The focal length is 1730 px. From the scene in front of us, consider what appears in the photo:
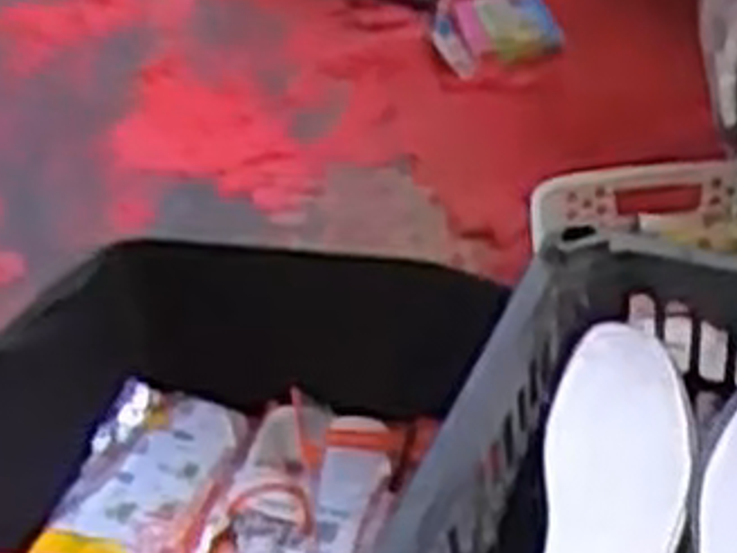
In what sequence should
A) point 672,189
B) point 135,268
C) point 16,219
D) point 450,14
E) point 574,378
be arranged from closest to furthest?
point 574,378 < point 135,268 < point 672,189 < point 16,219 < point 450,14

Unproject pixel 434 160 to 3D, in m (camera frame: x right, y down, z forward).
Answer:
(0.055, -0.095, 1.437)

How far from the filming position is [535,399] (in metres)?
0.91

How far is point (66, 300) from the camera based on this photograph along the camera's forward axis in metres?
1.13

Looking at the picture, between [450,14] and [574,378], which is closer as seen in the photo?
[574,378]

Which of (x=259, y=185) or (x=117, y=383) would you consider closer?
(x=117, y=383)

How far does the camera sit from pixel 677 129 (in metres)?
1.40

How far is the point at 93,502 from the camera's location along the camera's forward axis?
111.4 cm

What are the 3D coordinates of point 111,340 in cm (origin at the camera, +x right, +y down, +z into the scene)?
(-17.1, 4.3, 115.8)

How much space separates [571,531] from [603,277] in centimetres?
15.5

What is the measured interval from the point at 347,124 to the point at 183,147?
0.15 m

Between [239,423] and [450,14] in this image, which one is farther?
[450,14]

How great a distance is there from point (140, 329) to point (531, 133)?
49.4cm

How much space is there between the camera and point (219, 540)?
107.9cm

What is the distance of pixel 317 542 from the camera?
1069 millimetres

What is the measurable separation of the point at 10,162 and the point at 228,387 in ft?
1.49

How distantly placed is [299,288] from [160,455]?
6.20 inches

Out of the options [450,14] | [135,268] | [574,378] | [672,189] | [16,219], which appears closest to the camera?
[574,378]

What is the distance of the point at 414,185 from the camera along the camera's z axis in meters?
1.41

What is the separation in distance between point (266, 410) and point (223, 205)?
0.992ft

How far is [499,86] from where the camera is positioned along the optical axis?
154.9cm

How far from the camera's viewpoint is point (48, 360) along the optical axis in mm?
1175

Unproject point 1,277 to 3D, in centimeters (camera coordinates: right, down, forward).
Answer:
(-30.3, 0.1, 143.8)
